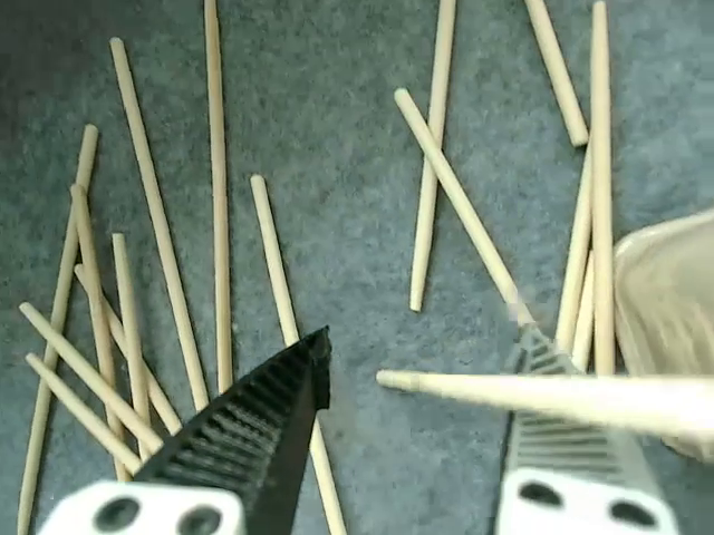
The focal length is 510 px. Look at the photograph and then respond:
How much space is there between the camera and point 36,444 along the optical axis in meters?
0.21

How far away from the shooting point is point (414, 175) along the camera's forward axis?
0.18 meters

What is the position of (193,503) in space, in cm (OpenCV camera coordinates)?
(-2.3, 3.5, 7.4)

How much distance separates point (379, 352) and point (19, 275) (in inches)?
6.29

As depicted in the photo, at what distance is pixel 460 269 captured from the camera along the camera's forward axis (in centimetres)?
17.8

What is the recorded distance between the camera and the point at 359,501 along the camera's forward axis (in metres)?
0.18

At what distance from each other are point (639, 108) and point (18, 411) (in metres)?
0.27

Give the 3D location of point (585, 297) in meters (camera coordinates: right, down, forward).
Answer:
(0.078, 0.012, 0.169)

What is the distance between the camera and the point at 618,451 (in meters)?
0.08

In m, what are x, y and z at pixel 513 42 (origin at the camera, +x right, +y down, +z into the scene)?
(0.057, -0.076, 0.177)

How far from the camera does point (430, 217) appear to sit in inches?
7.01

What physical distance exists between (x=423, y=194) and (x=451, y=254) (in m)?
0.02

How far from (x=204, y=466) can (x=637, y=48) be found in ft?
0.59

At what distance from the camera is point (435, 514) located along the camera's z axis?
0.586 feet

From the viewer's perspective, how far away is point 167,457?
0.288 ft

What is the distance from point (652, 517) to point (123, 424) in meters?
0.19

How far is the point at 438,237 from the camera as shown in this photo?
0.18m

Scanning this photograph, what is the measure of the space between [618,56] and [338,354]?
0.14 metres
